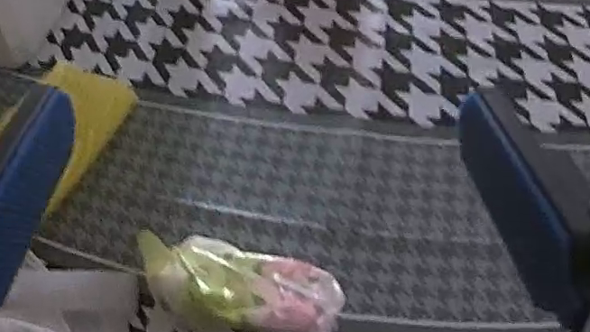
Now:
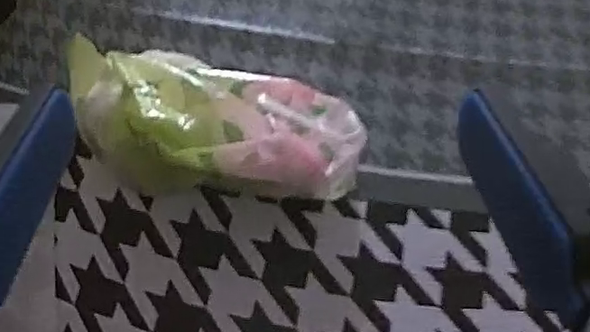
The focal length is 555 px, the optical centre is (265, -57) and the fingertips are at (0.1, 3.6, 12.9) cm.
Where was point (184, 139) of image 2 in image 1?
[227, 304]
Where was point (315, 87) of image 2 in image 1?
[311, 262]
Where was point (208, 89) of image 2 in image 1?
[241, 271]
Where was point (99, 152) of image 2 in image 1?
[167, 309]
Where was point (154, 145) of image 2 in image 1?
[207, 308]
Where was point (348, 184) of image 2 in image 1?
[333, 328]
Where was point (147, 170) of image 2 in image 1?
[198, 318]
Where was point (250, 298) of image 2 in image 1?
out of view
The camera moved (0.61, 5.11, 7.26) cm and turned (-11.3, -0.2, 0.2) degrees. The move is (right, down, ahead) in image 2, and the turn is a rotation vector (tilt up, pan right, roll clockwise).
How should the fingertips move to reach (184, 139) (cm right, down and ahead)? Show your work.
Match in image 1: (227, 304)
Lens distortion: too large to triangulate
Estimated depth ≈ 12.3 cm
Right of the camera ≈ -1.9 cm
Down from the camera ≈ 4.6 cm
Offset = (right, down, depth) - fingertips = (-1.9, 4.6, 12.3) - (0.1, 3.6, 12.9) = (-2.0, 1.0, -0.6) cm
If I closed now, would that point be between the fingertips? yes
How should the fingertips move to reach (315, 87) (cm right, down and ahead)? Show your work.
Match in image 1: (311, 262)
Lens distortion: too large to triangulate
Estimated depth ≈ 17.0 cm
Right of the camera ≈ 1.6 cm
Down from the camera ≈ 4.6 cm
Offset = (right, down, depth) - fingertips = (1.6, 4.6, 17.0) - (0.1, 3.6, 12.9) = (1.5, 1.0, 4.1) cm
If I closed now, would that point be between the fingertips? no
